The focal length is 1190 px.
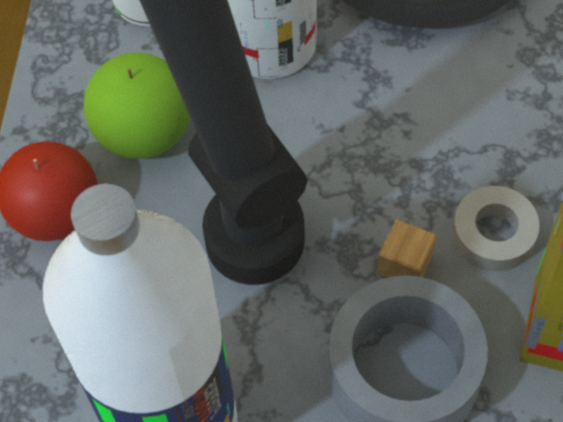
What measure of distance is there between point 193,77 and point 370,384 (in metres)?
0.293

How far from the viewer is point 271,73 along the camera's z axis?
3.133 feet

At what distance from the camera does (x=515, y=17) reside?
0.992 m

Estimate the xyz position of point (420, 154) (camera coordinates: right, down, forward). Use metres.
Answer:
(0.109, -0.044, 0.930)

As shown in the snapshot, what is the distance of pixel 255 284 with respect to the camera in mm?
876

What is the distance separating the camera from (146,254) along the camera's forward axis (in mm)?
580

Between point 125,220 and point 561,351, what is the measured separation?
0.379 meters

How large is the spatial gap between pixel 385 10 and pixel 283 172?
27.0cm

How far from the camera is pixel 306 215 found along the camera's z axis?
0.907m

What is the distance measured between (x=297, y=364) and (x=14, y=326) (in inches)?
8.19

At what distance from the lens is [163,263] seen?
591 mm

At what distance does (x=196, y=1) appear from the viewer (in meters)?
0.593

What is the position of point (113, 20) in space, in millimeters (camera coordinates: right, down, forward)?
(-141, -160, 1002)

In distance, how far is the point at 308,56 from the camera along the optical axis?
963 millimetres

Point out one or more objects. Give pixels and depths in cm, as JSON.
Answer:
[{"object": "block", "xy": [406, 251], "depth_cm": 85.4}]
